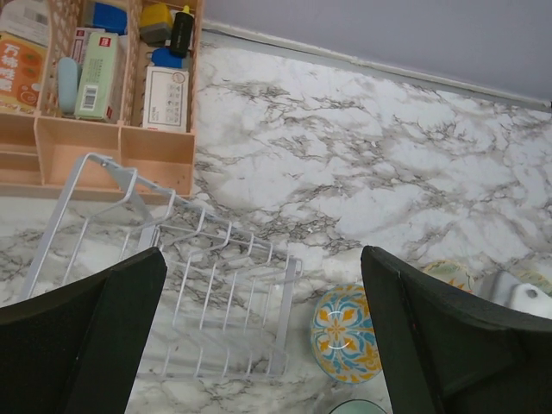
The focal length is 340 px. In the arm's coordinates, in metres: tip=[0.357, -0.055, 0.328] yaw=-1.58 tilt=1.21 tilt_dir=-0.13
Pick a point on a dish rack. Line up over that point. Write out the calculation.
Dish rack: pixel (219, 327)
Going straight down, the gripper lands at: (196, 299)
Gap right in the image ≈ 0.032 m
Gap up in the image ≈ -0.034 m
Image right, in the arm's axes = (cos(yaw), sin(yaw)) = (cos(-1.58), sin(-1.58)) = (-0.009, -1.000)
Image up, in the arm's axes = (-sin(yaw), cos(yaw)) = (1.000, -0.009)
Move = gap right · image right + gap up · image up = 0.032 · (-0.009, -1.000) + (-0.034) · (1.000, -0.009) = (-0.034, -0.032) m
New position = tip + move = (0.357, -0.055) + (-0.034, -0.032) = (0.323, -0.087) m
Length of the move = √((-0.034)² + (-0.032)²) = 0.047 m
Already lined up (within 0.02 m)? 0.047 ≥ 0.02, so no
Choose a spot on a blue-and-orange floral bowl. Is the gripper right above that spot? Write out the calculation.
Blue-and-orange floral bowl: pixel (343, 345)
Going straight down, the gripper lands at: (196, 299)
Gap right in the image ≈ 0.203 m
Gap up in the image ≈ -0.058 m
Image right, in the arm's axes = (cos(yaw), sin(yaw)) = (cos(-1.58), sin(-1.58)) = (-0.009, -1.000)
Image up, in the arm's axes = (-sin(yaw), cos(yaw)) = (1.000, -0.009)
Move = gap right · image right + gap up · image up = 0.203 · (-0.009, -1.000) + (-0.058) · (1.000, -0.009) = (-0.060, -0.202) m
New position = tip + move = (0.357, -0.055) + (-0.060, -0.202) = (0.297, -0.257) m
Length of the move = √((-0.060)² + (-0.202)²) = 0.211 m
Lined up (within 0.02 m)? 0.211 ≥ 0.02, so no
